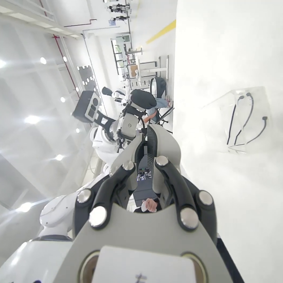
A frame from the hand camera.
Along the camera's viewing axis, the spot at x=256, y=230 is 20.6cm out.
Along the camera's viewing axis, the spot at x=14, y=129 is 334.6cm out.
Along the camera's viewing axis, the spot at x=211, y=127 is 27.8cm out.
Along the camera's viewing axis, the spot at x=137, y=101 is 26.4cm out.
